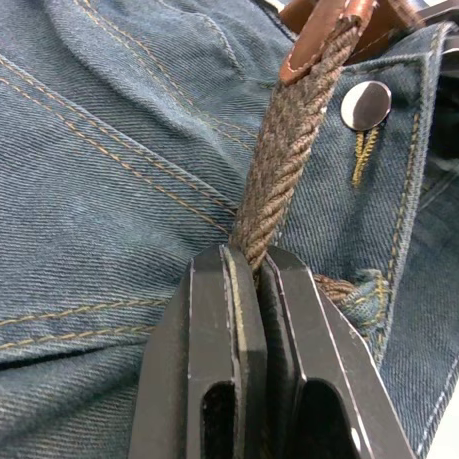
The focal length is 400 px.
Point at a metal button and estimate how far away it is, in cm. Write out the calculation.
Pixel: (366, 103)
Edge pixels: (346, 125), (386, 85)
Apparent span = sqrt((386 - 346)**2 + (125 - 85)**2) = 57 px
Physical span ~ 1.6 cm
Depth = focal length * physical span / apparent span = 400 * 1.6 / 57 = 11.2 cm
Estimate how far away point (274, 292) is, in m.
0.070
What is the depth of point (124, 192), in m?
0.118
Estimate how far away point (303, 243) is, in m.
0.107
